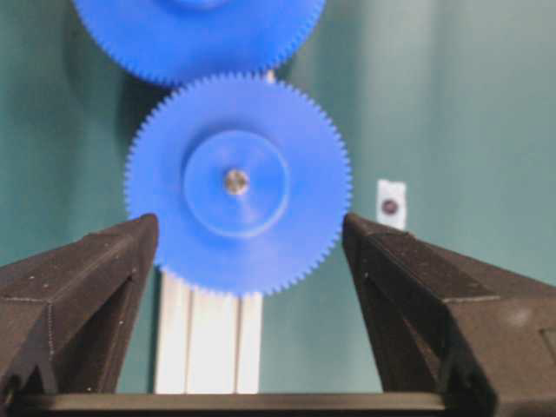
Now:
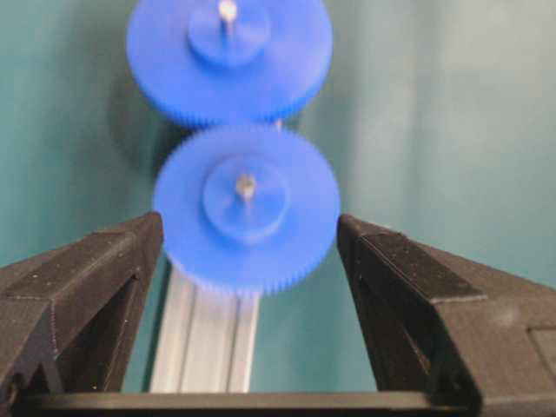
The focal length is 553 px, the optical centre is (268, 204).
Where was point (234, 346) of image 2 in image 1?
[238, 340]
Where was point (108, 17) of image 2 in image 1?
out of view
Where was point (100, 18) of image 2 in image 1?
out of view
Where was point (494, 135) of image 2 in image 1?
[539, 67]
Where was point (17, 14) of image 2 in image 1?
out of view
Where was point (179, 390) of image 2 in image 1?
[183, 387]
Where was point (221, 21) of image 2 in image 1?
out of view
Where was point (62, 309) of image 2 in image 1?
on the gripper
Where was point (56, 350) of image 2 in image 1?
on the gripper
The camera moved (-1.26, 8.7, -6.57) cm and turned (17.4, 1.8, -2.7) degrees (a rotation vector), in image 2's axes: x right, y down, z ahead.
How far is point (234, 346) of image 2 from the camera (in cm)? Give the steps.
Same point in image 1: (238, 340)
Lens distortion: small
With the camera's turn undone = (238, 340) rotated by (-17.4, -1.8, 2.7) degrees = (204, 537)
Parallax in y = 537 - 346 = 191 px
Pixels from centre = 537 - 204 = 333 px
Depth = (focal length * move down - pixels from centre * move ahead) / parallax = (553 * 8.7 - 333 * (-6.57)) / 191 = (4811.1 - (-2187.81)) / 191 = 6998.91 / 191 = 36.6 cm
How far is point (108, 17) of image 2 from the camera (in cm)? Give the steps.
Same point in image 1: out of view, so can't triangulate
Estimated depth: about 49.2 cm
